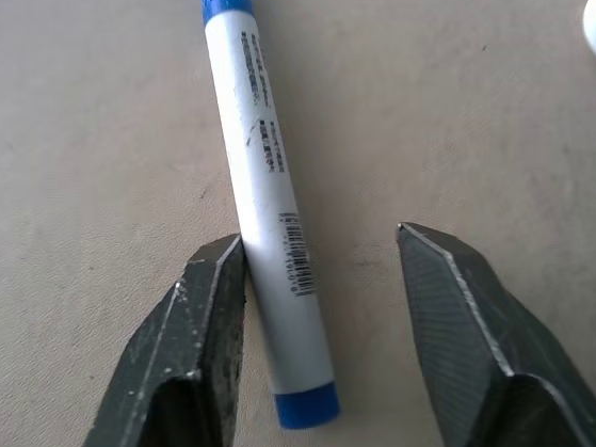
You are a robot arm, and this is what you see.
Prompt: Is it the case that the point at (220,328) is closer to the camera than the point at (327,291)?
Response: Yes.

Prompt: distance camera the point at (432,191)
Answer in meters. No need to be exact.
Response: 0.11 metres.

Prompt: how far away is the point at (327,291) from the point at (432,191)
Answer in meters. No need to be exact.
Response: 0.04 metres.

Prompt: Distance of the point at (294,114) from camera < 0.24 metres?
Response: Yes.

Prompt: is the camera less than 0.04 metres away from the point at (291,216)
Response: No.

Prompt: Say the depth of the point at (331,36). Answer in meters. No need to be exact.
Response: 0.12 metres.

